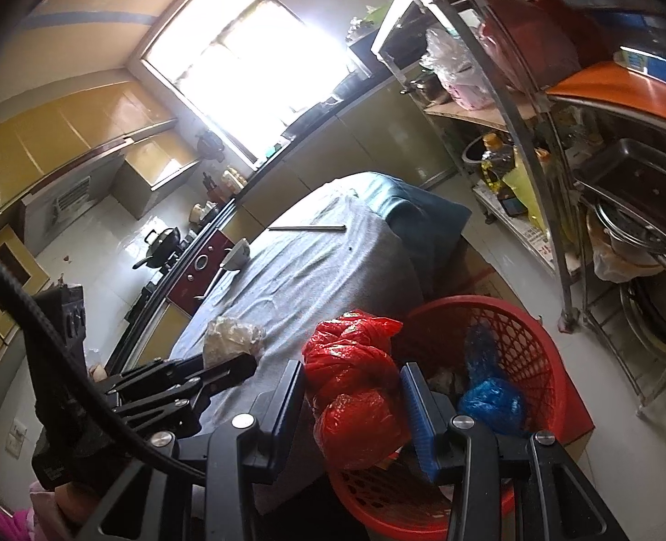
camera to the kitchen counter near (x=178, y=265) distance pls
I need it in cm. 117.0
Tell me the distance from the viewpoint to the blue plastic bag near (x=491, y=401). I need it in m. 0.182
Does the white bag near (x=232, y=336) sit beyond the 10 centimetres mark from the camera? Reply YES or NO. YES.
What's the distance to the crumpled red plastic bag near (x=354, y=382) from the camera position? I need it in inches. 4.3
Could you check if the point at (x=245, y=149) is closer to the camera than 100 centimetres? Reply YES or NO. NO.
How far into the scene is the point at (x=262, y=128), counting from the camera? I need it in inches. 82.4
